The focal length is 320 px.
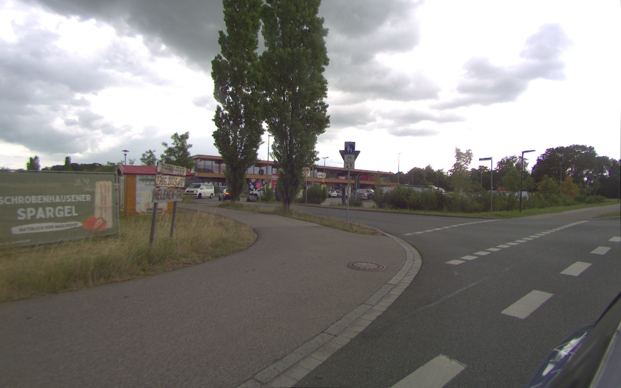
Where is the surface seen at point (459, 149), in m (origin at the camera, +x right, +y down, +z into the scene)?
(12.45, -3.21, 26.08)

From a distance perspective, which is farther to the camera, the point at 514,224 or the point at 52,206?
the point at 514,224

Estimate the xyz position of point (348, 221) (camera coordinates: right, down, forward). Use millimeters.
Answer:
(1828, 1324, 14076)

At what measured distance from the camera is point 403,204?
90.7 ft

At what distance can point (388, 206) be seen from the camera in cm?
2394

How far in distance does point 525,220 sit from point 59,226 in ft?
62.5

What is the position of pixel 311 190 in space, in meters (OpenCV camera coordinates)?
(0.51, -0.01, 30.27)

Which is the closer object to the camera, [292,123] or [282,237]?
[282,237]

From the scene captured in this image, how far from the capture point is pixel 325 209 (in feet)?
74.6

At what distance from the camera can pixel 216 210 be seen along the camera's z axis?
58.4 ft

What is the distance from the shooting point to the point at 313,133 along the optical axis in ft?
57.6

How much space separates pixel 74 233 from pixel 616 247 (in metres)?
14.3

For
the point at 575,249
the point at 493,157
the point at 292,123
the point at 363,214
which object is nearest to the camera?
the point at 575,249

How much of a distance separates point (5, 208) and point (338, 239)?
324 inches

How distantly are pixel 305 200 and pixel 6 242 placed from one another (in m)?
25.4

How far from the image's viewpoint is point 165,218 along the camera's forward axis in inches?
554

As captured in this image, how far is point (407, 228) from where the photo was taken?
12.5 meters

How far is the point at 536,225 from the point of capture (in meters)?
13.3

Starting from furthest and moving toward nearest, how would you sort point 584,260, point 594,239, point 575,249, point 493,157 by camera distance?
point 493,157 > point 594,239 > point 575,249 > point 584,260

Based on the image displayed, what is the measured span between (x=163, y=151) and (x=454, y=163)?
2869 cm

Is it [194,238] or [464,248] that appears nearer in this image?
[194,238]

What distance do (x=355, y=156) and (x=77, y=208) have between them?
908cm

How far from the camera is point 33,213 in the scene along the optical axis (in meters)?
8.01
